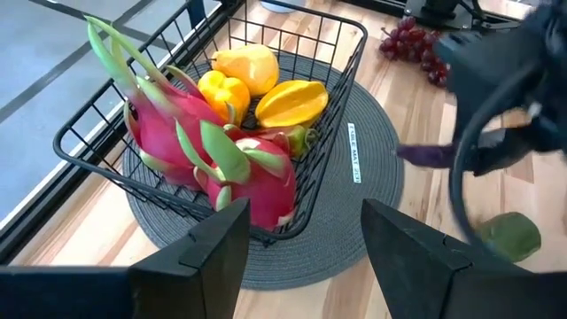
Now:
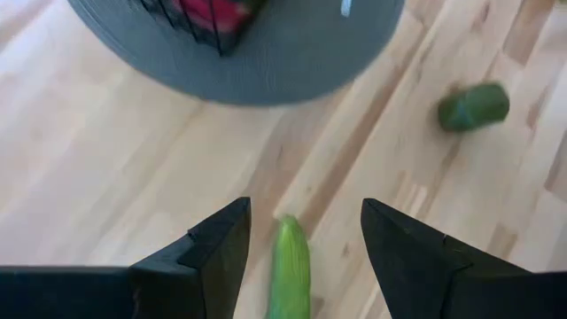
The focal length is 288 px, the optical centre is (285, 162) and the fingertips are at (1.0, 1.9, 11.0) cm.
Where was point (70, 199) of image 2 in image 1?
out of view
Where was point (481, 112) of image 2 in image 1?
[514, 245]
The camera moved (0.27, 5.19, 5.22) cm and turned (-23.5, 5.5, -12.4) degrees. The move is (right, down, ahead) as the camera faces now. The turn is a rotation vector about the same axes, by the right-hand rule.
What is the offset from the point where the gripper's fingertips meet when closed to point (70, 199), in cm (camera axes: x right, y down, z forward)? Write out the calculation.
Match in image 1: out of view, so can't triangulate
Estimated depth: about 23.4 cm
Right of the camera: about -17.7 cm
Down from the camera: about 3.1 cm
From the fingertips = (right, down, depth) - fingertips = (-17.7, 3.1, 23.4) - (1.0, 1.9, 11.0) = (-18.7, 1.2, 12.4) cm
Between the fingers? no
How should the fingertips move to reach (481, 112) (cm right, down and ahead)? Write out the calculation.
Match in image 1: (514, 245)
Lens distortion: small
Corrected for the turn = (514, 245) rotated by (23.5, -5.5, 12.4) degrees = (453, 163)
Disparity in y = 163 - 112 = 51 px
Pixels from centre = 163 - 162 = 1 px
Depth = (focal length * move down - pixels from centre * move ahead) / disparity = (288 * 5.19 - 1 * 5.22) / 51 = (1494.72 - 5.22) / 51 = 1489.5 / 51 = 29.2 cm
Right of the camera: about 20.1 cm
Down from the camera: about -5.0 cm
From the fingertips = (right, down, depth) - fingertips = (20.1, -5.0, 29.2) - (1.0, 1.9, 11.0) = (19.1, -6.9, 18.2) cm
Between the fingers? no
